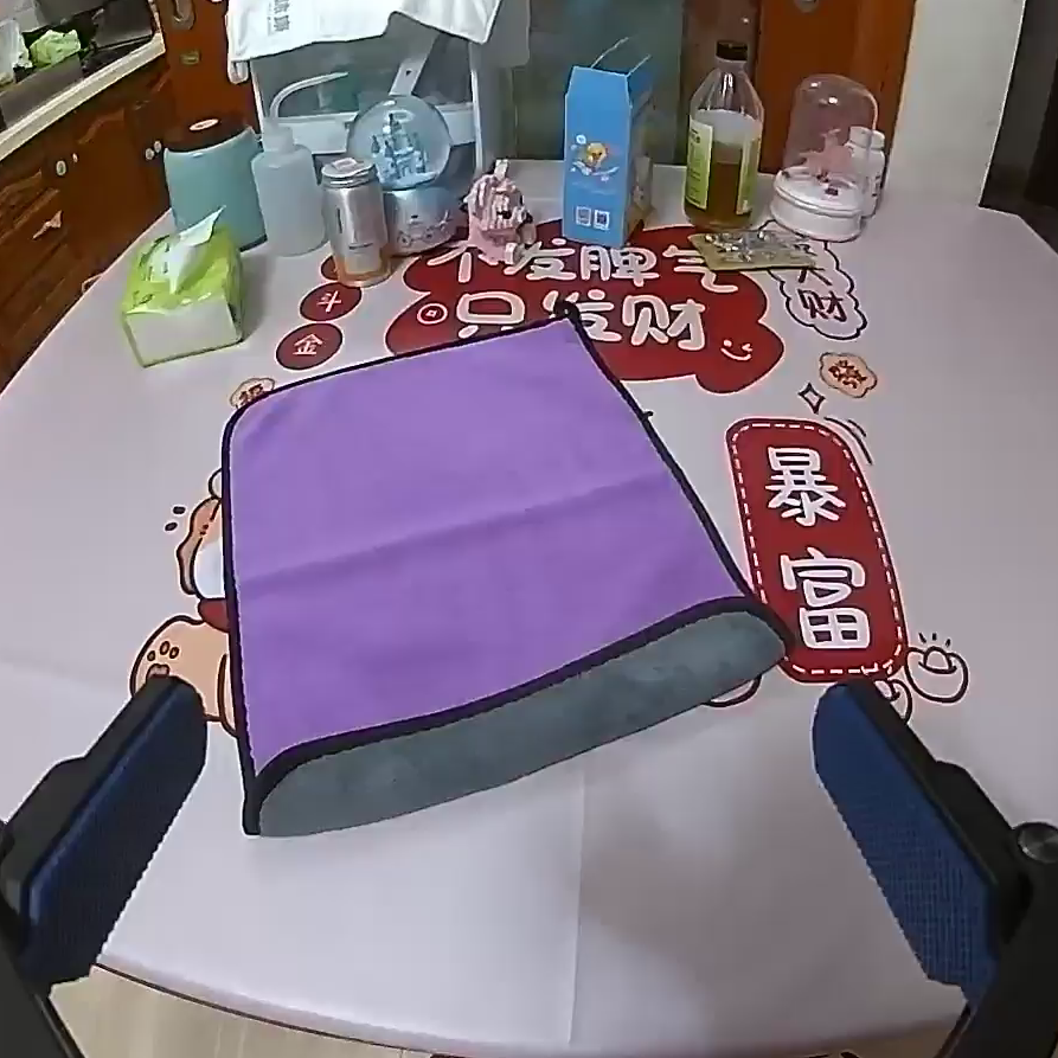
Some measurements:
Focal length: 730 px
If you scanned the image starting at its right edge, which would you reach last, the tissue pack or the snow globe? the tissue pack
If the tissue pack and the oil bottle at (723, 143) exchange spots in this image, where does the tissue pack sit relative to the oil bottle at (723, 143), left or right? right
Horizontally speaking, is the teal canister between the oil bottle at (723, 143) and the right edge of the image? no
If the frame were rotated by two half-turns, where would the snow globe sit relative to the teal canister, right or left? right
